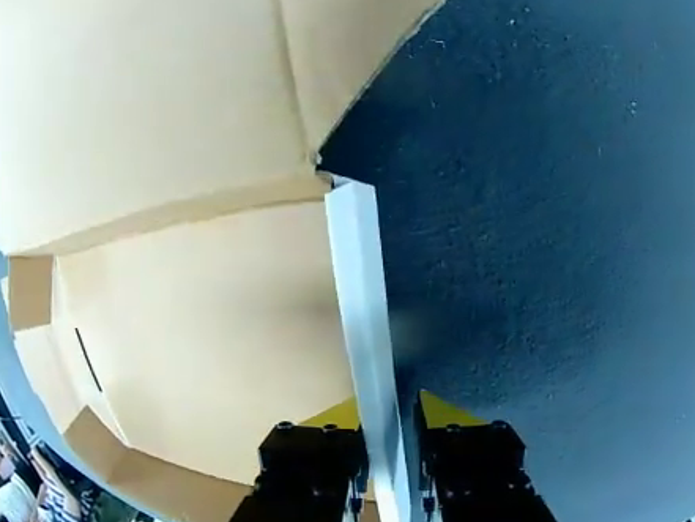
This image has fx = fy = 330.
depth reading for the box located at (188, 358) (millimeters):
126
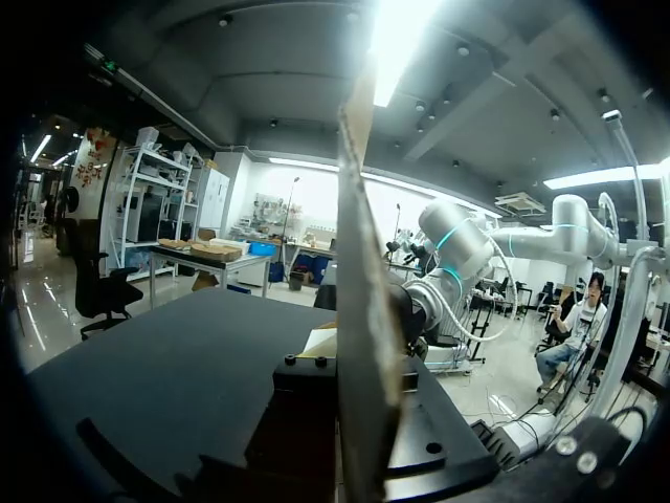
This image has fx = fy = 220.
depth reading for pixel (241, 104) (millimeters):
3096
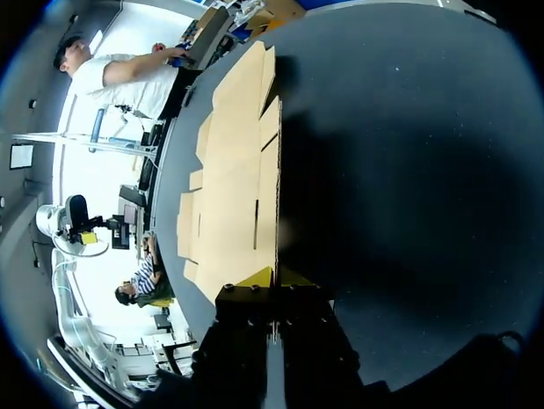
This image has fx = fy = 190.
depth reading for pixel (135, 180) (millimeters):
2597
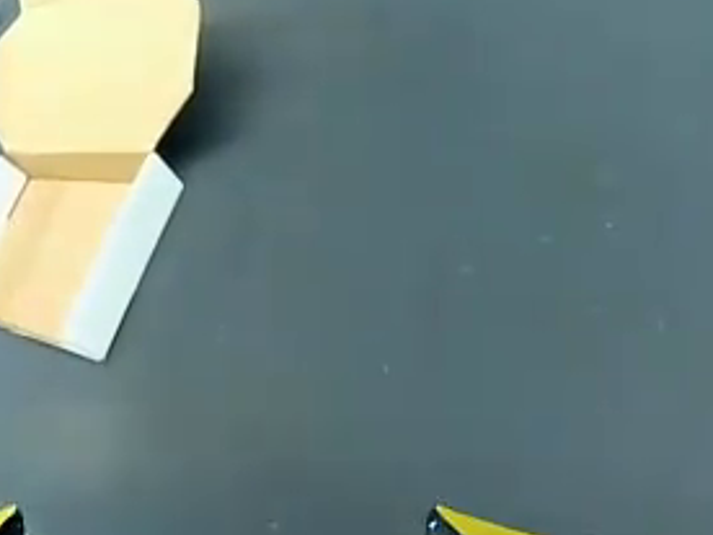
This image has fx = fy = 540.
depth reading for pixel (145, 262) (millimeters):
350
